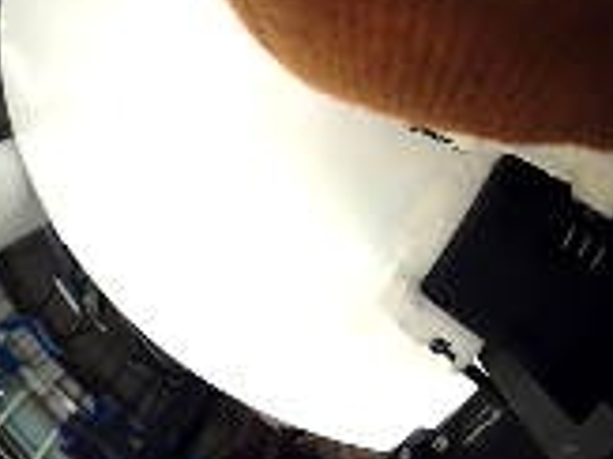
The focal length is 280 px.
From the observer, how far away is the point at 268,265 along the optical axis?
0.141m

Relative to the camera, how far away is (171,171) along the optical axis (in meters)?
0.134

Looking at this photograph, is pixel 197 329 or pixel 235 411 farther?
pixel 235 411

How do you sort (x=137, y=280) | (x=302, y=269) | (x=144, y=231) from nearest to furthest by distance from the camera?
(x=302, y=269)
(x=144, y=231)
(x=137, y=280)

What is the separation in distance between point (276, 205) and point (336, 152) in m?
0.036

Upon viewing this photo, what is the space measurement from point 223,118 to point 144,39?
0.059m

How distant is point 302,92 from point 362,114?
2.4 cm

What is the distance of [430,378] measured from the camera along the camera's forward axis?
14.9 centimetres

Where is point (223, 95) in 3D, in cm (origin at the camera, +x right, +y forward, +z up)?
(-3.6, 10.7, 5.3)

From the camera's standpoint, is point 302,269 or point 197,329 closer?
point 302,269

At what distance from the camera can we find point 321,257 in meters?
0.129

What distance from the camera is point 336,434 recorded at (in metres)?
0.216

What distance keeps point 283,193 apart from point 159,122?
70 mm

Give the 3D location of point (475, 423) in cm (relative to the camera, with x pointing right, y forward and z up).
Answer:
(10.8, 15.7, -14.3)

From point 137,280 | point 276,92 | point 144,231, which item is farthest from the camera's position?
point 137,280

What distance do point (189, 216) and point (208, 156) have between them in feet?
0.119

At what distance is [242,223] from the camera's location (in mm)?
134

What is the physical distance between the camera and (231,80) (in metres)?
0.103

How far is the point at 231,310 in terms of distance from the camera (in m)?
0.168

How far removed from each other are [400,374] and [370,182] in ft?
0.390

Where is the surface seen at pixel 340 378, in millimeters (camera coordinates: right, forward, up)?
(18, 170, -94)

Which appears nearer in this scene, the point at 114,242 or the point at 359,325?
the point at 359,325

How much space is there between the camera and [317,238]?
0.124 meters
